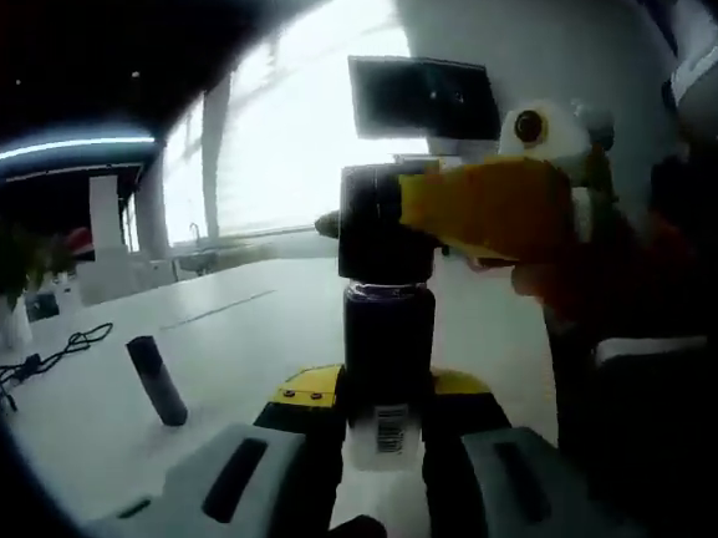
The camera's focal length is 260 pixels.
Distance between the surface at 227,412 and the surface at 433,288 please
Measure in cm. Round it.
about 42 centimetres
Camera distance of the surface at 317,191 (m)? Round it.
about 1.59 metres
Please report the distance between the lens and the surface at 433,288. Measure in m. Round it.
about 0.51 metres
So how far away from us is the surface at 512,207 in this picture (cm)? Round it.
about 7 centimetres
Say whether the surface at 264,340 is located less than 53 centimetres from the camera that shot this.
yes
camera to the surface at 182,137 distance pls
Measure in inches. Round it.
about 106 inches
